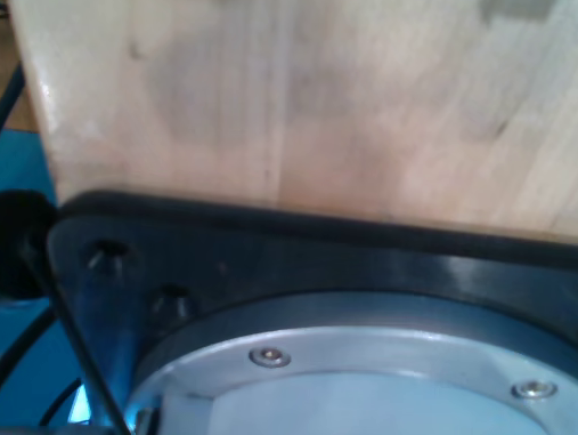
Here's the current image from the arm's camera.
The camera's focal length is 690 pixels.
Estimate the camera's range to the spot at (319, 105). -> Roughly 4.4in.
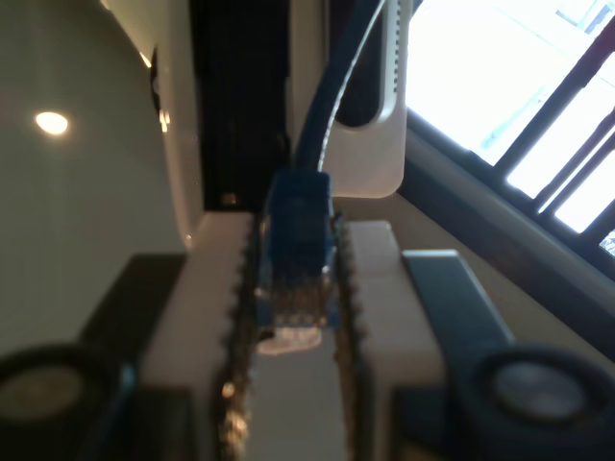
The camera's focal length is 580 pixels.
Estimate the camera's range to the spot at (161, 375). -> Roughly 3.0in.
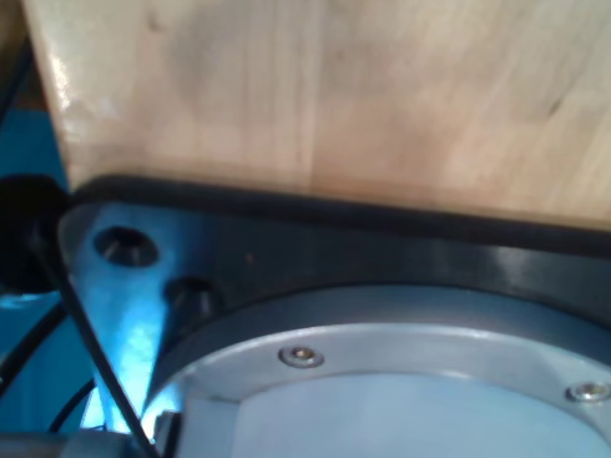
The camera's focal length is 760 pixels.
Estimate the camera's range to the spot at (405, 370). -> Roughly 5.5in.
